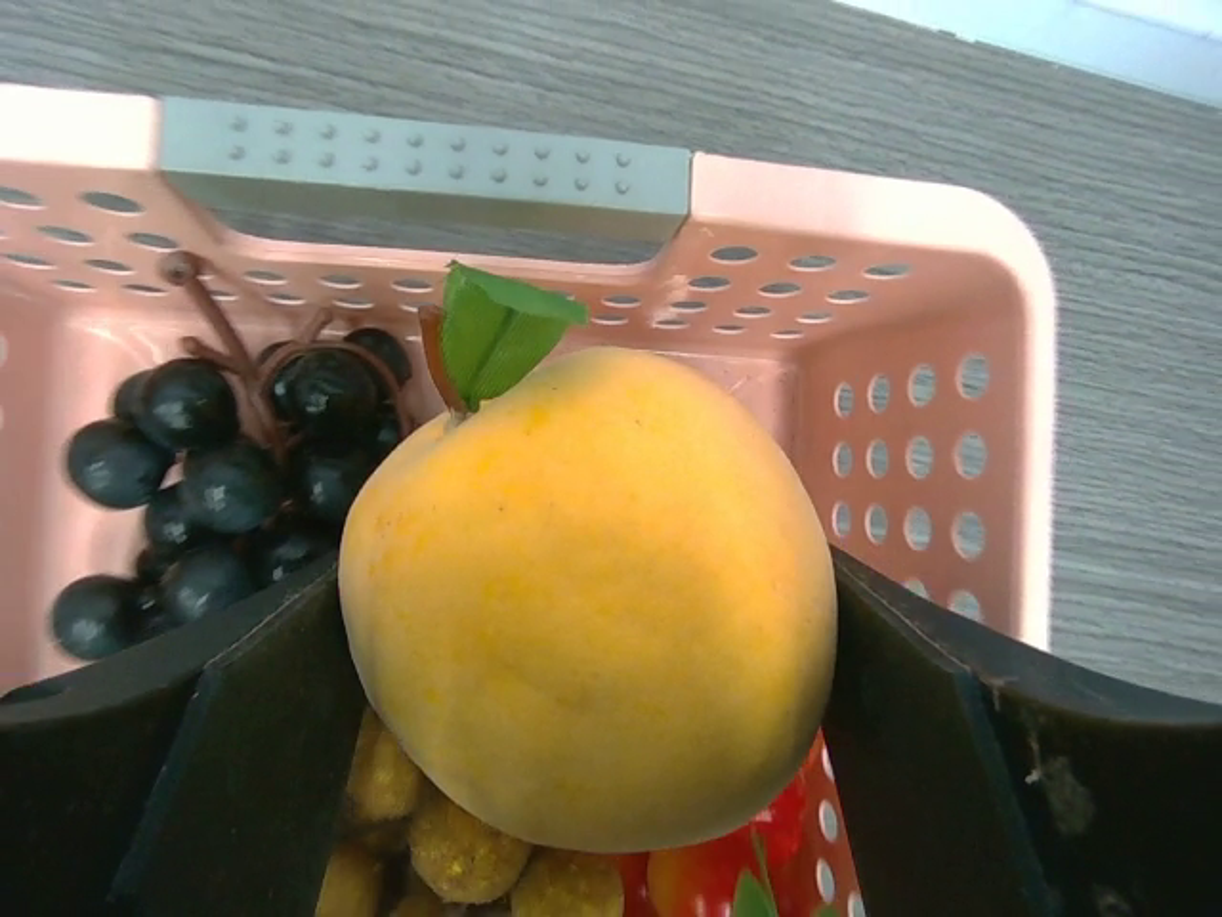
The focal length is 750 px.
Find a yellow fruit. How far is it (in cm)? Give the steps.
Position in the image: (587, 591)
Edges: (492, 402), (706, 837)
Size in the image = sqrt((706 - 492)**2 + (837 - 402)**2) = 485 px
Real size ~ 6.6 cm
Distance = focal length * real size / size in the image = 750 * 6.6 / 485 = 10.2 cm
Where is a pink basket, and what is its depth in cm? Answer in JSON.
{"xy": [875, 314], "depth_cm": 15.7}
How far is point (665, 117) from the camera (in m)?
0.201
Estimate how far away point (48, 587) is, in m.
0.178
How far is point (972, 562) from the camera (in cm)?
13.8
